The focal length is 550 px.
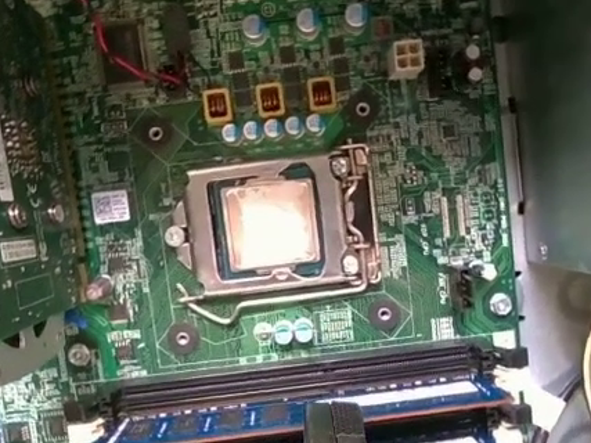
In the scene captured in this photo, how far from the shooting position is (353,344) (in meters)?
0.202

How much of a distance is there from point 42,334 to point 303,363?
0.089m

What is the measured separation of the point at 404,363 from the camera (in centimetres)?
19.7

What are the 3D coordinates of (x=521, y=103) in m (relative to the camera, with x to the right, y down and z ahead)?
(0.084, -0.044, 0.206)

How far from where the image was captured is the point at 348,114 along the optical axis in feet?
0.656

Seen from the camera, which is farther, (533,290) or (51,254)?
(533,290)

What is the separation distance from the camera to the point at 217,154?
7.80 inches

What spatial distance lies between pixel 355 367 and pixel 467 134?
94 mm

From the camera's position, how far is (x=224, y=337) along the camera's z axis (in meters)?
0.200

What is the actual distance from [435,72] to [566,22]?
0.045 metres

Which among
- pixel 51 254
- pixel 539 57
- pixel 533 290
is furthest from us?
pixel 533 290

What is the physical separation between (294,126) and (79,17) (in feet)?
0.284

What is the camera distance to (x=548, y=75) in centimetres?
18.5

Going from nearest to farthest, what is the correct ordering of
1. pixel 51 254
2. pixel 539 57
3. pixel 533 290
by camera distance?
1. pixel 51 254
2. pixel 539 57
3. pixel 533 290

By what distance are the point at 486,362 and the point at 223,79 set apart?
0.448 ft

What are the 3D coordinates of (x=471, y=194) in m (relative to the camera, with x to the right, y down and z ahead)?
(0.064, -0.010, 0.202)

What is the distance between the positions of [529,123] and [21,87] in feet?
0.564

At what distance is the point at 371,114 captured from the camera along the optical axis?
200 millimetres

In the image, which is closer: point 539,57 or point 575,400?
point 539,57

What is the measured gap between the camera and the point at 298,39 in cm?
19.9

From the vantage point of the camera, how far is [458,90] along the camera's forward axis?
20.1cm

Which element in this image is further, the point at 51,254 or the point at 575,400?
the point at 575,400

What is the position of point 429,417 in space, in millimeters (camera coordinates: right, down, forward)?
(45, 66, 182)
